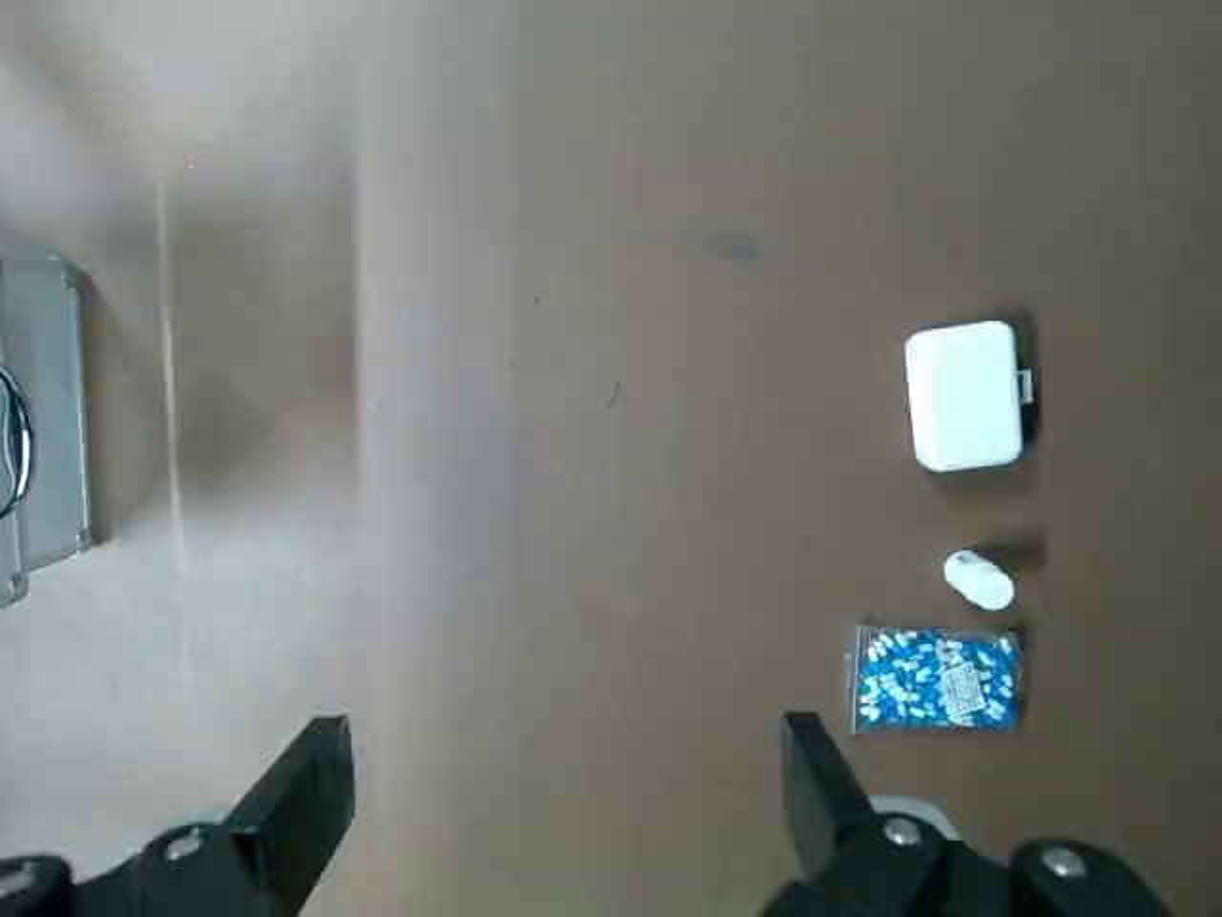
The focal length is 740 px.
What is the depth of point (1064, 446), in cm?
58.1
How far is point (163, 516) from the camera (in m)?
0.636
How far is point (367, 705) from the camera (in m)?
0.649
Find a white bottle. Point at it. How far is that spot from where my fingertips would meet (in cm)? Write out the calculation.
Where the fingertips would meet: pixel (573, 721), depth ~ 15.6 cm
White bottle: pixel (974, 577), depth ~ 56.4 cm
Forward = object depth - fingertip depth = 56.4 - 15.6 = 40.8 cm
Right of the fingertips ~ 28.5 cm
Down from the fingertips ~ 3.4 cm
Total distance = sqrt(forward**2 + right**2 + down**2) = sqrt(40.8**2 + 28.5**2 + 3.4**2) = 49.9 cm
